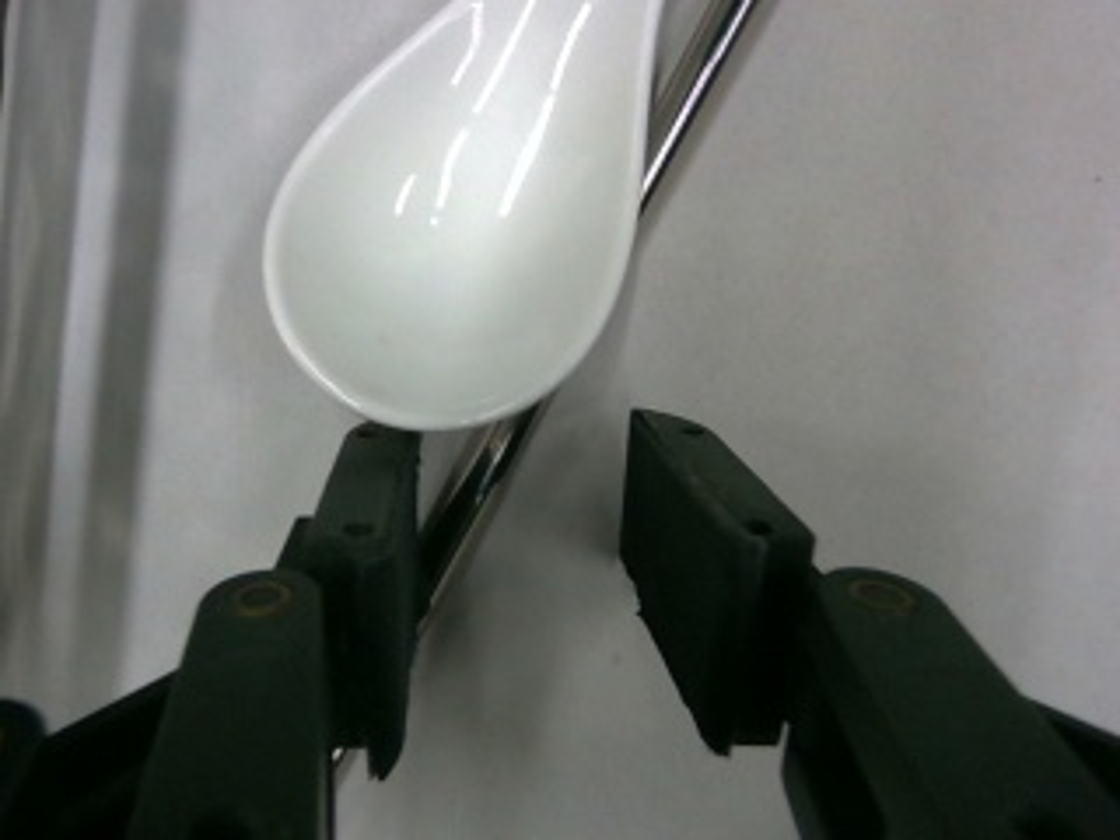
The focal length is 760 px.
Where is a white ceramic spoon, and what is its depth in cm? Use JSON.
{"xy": [453, 218], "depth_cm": 10.2}
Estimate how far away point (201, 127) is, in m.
0.108
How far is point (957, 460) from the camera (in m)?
0.109
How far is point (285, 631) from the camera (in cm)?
6.0
